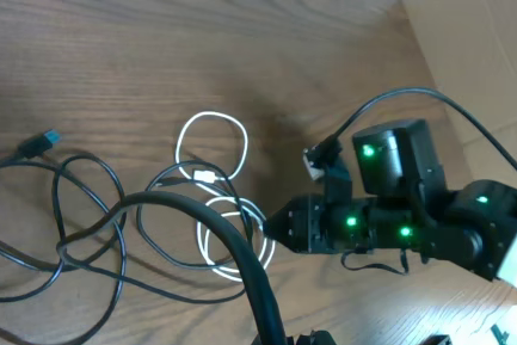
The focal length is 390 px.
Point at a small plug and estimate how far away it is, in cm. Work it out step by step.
Position in the image: (41, 143)
Opposite edges: (19, 154), (58, 135)
Size in the image = √((58 − 19)² + (154 − 135)²) = 43 px
Physical size ≈ 4.1 cm
Distance from the camera = focal length × physical size ÷ size in the image = 390 × 4.1 ÷ 43 = 37.2 cm
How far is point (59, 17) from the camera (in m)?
0.441
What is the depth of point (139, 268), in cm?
41.8
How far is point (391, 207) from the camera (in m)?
0.382
